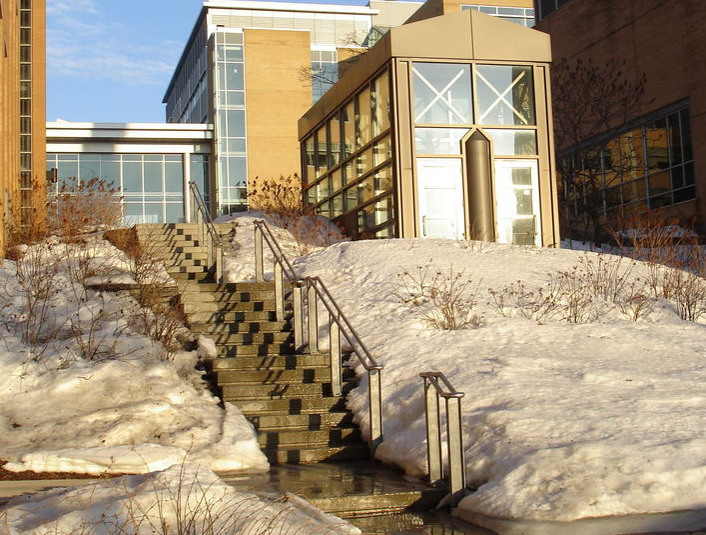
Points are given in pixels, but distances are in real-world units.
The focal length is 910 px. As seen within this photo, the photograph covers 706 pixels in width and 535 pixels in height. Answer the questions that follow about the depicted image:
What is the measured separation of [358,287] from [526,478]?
7.34 m

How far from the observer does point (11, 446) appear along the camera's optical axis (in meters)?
9.39

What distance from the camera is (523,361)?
10.9 metres

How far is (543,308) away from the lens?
13.7 m

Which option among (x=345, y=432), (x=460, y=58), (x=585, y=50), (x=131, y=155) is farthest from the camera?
(x=131, y=155)

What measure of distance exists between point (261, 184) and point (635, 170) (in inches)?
826

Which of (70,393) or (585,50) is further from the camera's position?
(585,50)

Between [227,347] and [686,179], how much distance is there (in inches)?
805

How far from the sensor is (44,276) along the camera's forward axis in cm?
1370

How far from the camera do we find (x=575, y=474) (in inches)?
299

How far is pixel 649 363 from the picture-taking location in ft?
36.7

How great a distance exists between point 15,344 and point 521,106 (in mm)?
13287

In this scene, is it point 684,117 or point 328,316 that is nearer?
point 328,316

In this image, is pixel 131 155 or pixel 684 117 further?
pixel 131 155

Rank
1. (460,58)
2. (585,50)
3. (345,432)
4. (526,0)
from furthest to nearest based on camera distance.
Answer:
(526,0)
(585,50)
(460,58)
(345,432)

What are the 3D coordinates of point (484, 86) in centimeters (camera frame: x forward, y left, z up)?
(2073, -301, 413)

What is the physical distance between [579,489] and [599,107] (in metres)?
24.6

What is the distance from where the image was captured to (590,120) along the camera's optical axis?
31999 mm

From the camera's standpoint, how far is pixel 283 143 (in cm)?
5195

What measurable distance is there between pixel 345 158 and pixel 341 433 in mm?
13683

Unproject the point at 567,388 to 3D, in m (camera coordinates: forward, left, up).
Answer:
(10.00, -2.36, -1.33)

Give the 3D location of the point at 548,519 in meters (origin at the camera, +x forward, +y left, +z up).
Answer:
(7.11, -1.53, -1.96)

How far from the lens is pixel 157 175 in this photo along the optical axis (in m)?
40.7
